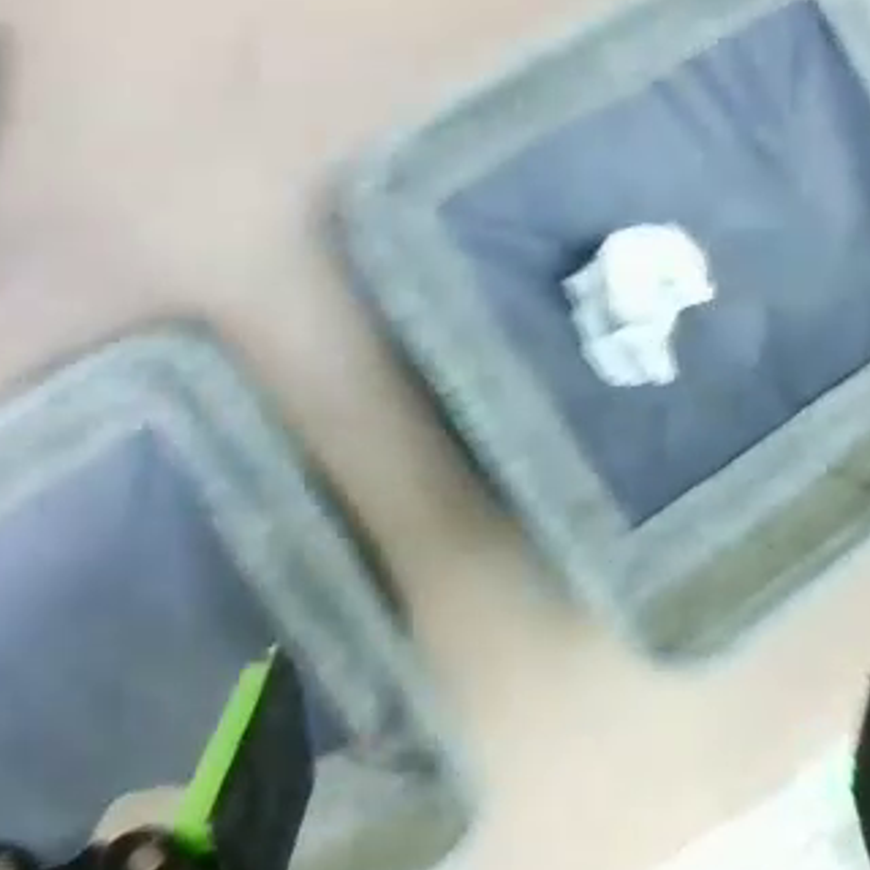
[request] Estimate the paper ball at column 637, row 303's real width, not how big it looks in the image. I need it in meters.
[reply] 0.058 meters
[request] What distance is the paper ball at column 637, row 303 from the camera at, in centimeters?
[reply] 35.3 centimeters
